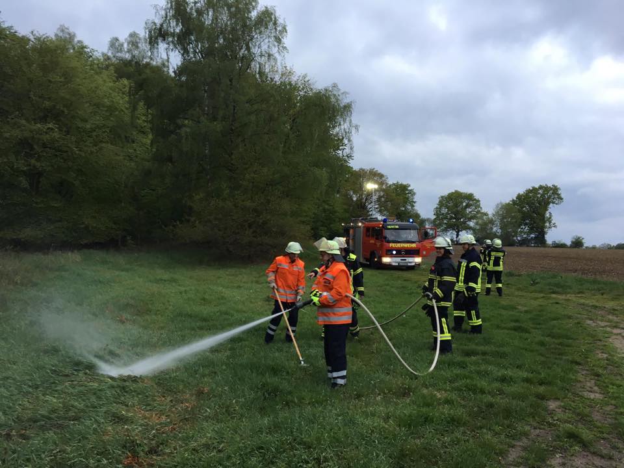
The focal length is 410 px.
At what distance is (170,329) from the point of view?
847cm

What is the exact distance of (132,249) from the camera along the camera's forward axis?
2652 centimetres

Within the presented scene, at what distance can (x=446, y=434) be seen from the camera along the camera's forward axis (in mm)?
4137

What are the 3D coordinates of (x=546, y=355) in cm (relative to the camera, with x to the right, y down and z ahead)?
(399, 206, 700)

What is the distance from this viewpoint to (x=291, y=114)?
24.7 m

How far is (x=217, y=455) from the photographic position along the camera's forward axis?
11.7 ft

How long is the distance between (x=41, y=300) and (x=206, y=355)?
5.45 m

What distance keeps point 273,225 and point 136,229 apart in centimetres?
1253

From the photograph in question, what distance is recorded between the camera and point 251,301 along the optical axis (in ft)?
38.8

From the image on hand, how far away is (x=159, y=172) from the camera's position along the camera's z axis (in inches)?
939

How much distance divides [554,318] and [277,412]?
820 centimetres

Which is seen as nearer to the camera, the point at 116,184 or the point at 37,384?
the point at 37,384

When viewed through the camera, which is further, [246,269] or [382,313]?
[246,269]

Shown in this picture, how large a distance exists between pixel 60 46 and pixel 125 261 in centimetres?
1246

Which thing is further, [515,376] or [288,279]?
[288,279]

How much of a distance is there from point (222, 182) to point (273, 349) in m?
17.4

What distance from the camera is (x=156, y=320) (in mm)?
9180

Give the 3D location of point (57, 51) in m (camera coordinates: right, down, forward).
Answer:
(-13.52, -9.69, 21.89)

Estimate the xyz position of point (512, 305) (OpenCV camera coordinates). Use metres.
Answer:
(5.66, 2.01, 11.62)

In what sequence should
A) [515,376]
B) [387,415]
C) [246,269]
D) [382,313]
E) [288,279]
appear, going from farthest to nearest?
[246,269]
[382,313]
[288,279]
[515,376]
[387,415]

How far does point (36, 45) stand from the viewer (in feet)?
71.4

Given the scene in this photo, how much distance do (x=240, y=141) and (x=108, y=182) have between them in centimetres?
898

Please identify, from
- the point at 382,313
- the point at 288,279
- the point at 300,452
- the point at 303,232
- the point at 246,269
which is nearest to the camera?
the point at 300,452
